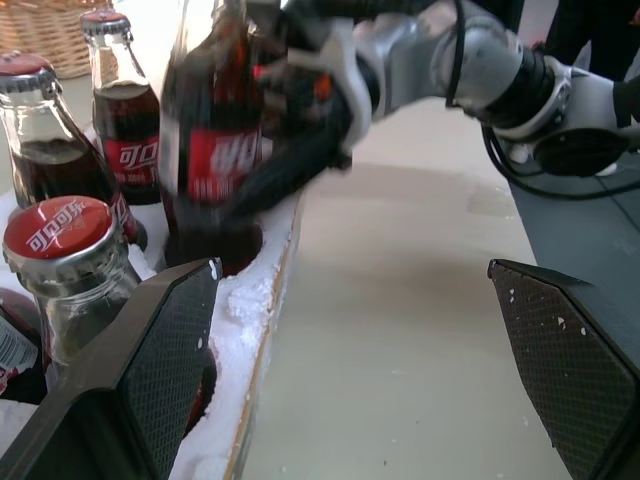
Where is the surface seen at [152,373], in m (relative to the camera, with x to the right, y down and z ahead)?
(-0.027, 0.022, 0.064)

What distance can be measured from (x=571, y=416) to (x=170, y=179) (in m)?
0.176

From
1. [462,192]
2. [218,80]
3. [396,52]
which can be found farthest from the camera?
[462,192]

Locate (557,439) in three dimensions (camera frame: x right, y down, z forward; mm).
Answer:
(45, 38, 73)

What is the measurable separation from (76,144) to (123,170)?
6.8 centimetres

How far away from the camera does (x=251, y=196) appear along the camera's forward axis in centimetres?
19.3

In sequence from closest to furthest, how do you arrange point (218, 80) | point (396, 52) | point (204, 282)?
1. point (204, 282)
2. point (218, 80)
3. point (396, 52)

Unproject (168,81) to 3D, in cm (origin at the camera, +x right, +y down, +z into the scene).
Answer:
(-6.5, -6.9, 16.9)

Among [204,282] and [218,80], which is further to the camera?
[218,80]

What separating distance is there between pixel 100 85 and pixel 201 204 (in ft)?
0.416

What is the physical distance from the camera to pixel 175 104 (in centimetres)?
16.9

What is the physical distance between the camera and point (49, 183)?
195 millimetres

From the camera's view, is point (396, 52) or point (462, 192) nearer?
point (396, 52)

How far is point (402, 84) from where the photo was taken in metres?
0.255

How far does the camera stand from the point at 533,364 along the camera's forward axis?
82 mm

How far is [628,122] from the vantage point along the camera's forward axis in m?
0.297

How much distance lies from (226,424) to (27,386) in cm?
8.6

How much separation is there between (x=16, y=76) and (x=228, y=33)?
94mm

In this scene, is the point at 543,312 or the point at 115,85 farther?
the point at 115,85

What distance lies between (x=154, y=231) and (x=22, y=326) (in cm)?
10.0

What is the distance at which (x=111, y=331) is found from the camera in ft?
0.214

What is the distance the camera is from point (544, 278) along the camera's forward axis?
8.1cm

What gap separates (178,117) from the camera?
0.171 metres
